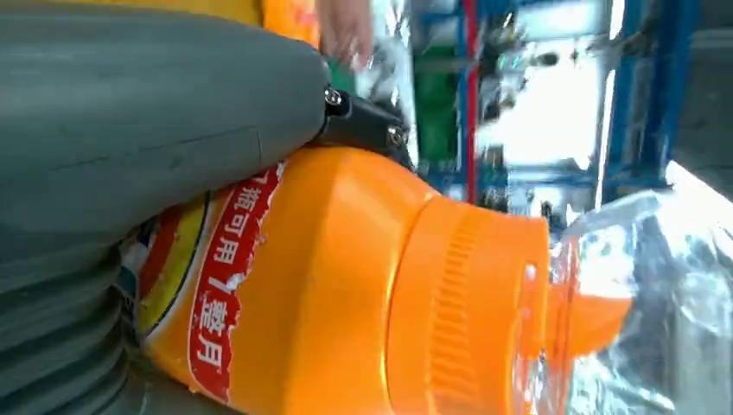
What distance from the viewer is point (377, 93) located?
2.691ft

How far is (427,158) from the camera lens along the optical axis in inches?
85.05
